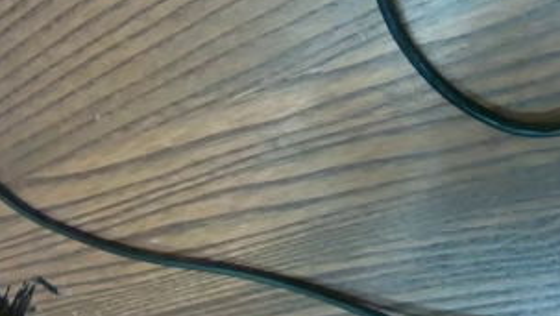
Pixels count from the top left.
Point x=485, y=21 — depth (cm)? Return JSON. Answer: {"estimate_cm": 18.9}
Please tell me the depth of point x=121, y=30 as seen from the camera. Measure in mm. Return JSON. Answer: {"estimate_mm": 240}
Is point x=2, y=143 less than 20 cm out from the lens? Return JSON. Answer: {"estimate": false}
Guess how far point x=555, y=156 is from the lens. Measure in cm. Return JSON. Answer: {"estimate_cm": 19.0}
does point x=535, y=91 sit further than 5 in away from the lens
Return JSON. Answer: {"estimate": true}
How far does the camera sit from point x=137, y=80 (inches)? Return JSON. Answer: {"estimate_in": 9.5}
